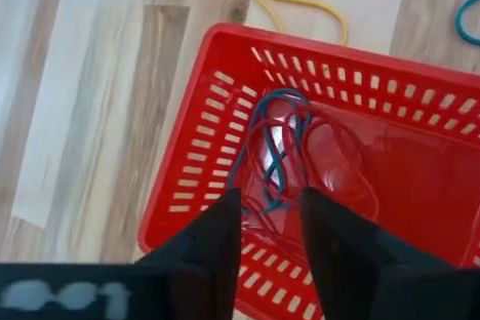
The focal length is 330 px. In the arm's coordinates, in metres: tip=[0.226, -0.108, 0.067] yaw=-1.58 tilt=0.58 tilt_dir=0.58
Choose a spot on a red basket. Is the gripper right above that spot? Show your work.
Red basket: pixel (463, 132)
Going straight down, the gripper lands at: (311, 195)
Gap right in the image ≈ 0.072 m
Gap up in the image ≈ 0.029 m
Image right, in the arm's axes = (cos(yaw), sin(yaw)) = (cos(-1.58), sin(-1.58)) = (-0.009, -1.000)
Image up, in the arm's axes = (-sin(yaw), cos(yaw)) = (1.000, -0.009)
Move = gap right · image right + gap up · image up = 0.072 · (-0.009, -1.000) + 0.029 · (1.000, -0.009) = (0.028, -0.072) m
Goal = tip + move = (0.226, -0.108) + (0.028, -0.072) = (0.254, -0.180) m
Length of the move = √(0.028² + (-0.072)²) = 0.077 m
Lined up (within 0.02 m)? 0.077 ≥ 0.02, so no
